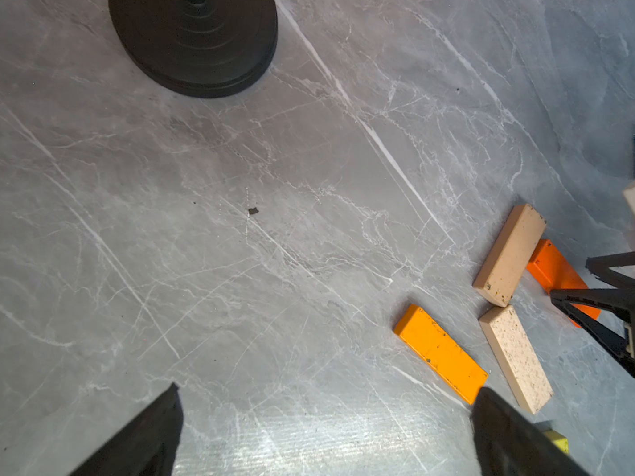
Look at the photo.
(1) Tell me the along-axis distance from the gripper's tips to the pale wood block at 501,324.
Solution: approx. 135 millimeters
(2) Tell me the along-axis distance from the gripper's tips to the orange-yellow block at 418,330.
Solution: approx. 118 millimeters
(3) Tell me the along-axis distance from the gripper's tips to the orange block at 549,267.
Solution: approx. 173 millimeters
(4) State the lateral offset of the pale wood block at 501,324 with respect to the gripper tips.
Solution: right: 147 millimeters
